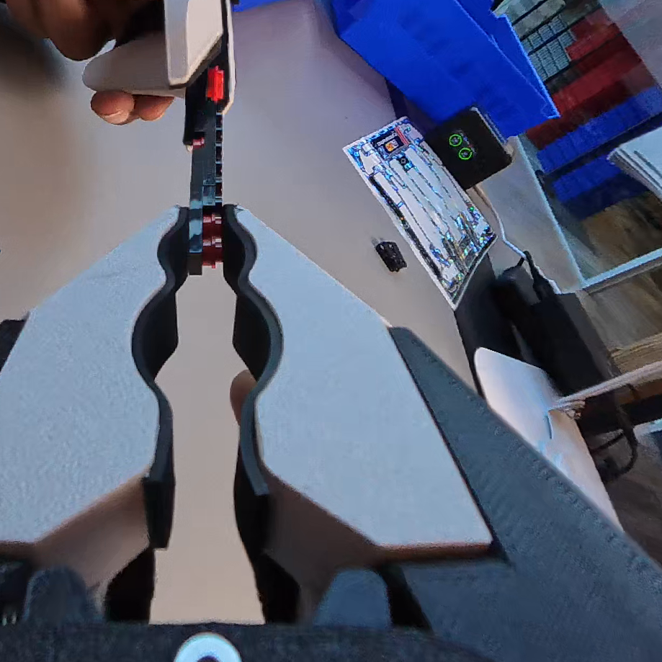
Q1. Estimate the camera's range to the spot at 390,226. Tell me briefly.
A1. 48.1 centimeters or so.

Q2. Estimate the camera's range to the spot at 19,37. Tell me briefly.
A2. 23.9 centimeters or so.

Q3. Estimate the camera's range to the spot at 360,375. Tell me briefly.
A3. 9.0 centimeters or so.

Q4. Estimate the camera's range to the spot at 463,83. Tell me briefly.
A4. 66.0 centimeters or so.

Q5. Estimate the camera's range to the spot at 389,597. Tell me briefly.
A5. 6.7 centimeters or so.

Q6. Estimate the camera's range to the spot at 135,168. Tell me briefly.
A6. 27.1 centimeters or so.

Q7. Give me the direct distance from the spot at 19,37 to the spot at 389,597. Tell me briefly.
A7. Just about 28.5 centimeters.

